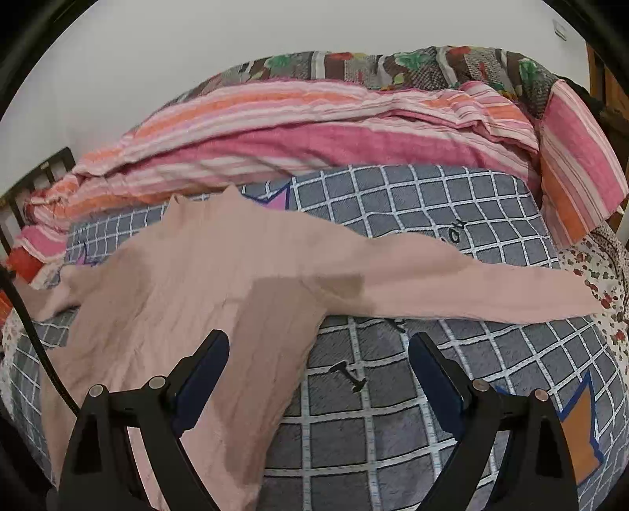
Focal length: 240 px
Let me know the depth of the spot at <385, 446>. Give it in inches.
about 4.7 inches
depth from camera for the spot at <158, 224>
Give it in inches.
about 13.9 inches
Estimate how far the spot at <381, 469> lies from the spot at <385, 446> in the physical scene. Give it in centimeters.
about 1.7 centimeters
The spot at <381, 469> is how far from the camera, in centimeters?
about 10.7 centimeters
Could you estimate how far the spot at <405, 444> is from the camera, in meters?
about 0.117 meters
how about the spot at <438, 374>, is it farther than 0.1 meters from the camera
no
